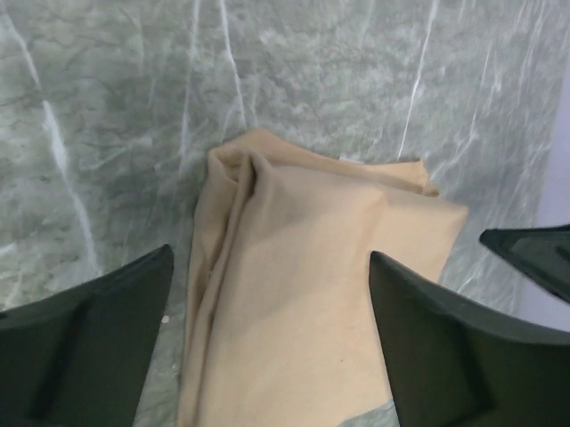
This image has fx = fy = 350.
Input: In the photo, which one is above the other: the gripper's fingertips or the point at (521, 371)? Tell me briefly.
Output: The gripper's fingertips appear above the point at (521, 371) in the photo.
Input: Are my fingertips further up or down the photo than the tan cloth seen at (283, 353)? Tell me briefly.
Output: The fingertips are further up in the photo.
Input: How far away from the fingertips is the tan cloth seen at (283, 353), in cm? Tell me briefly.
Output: The separation between the fingertips and the tan cloth seen at (283, 353) measures 10.8 centimeters.
